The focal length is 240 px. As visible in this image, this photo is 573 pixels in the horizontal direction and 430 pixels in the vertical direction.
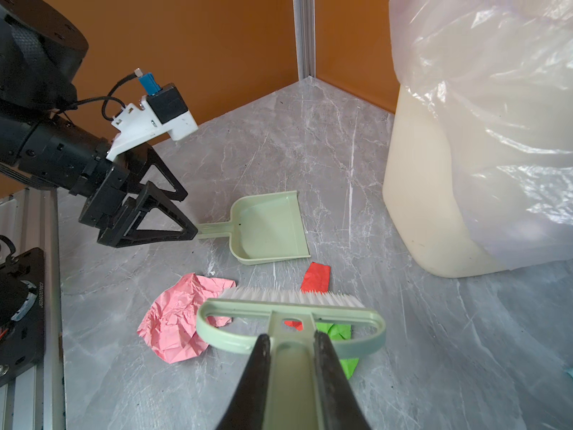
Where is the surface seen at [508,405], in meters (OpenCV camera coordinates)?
(0.216, 0.173, 0.235)

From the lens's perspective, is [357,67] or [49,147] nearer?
[49,147]

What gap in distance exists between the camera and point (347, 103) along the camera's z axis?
0.62 meters

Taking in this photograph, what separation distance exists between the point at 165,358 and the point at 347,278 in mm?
236

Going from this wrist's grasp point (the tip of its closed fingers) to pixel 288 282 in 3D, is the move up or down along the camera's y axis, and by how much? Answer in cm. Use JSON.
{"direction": "down", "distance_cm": 4.0}

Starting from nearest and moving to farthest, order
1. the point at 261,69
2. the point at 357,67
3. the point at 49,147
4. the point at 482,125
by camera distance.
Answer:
the point at 482,125 < the point at 49,147 < the point at 357,67 < the point at 261,69

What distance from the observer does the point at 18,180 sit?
219 millimetres

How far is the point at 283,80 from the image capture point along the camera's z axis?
2.458 feet

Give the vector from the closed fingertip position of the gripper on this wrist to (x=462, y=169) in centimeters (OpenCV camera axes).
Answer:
(13.1, -8.0, 8.1)

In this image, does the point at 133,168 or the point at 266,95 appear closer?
the point at 133,168

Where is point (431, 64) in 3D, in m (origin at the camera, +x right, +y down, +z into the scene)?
(0.106, -0.104, 0.171)

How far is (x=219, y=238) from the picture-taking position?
0.40m

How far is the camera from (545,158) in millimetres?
140

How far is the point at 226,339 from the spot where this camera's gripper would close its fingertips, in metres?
0.03

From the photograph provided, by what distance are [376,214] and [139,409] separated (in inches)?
15.09

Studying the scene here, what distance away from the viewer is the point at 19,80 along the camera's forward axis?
17.6 cm

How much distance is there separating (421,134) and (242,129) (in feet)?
1.47

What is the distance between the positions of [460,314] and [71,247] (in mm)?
598

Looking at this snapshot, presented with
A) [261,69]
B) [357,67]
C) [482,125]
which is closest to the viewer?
[482,125]

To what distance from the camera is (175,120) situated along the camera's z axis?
0.834ft

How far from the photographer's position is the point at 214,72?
62.7 centimetres

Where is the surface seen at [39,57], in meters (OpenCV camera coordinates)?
(-0.176, -0.105, 0.173)

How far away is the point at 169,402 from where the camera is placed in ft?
0.89

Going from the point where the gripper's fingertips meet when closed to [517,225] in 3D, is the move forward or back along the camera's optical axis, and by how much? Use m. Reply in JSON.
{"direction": "forward", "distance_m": 0.070}

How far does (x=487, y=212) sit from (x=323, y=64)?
0.69 m

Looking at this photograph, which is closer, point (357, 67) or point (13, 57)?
point (13, 57)

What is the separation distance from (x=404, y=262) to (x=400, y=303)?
2.25 inches
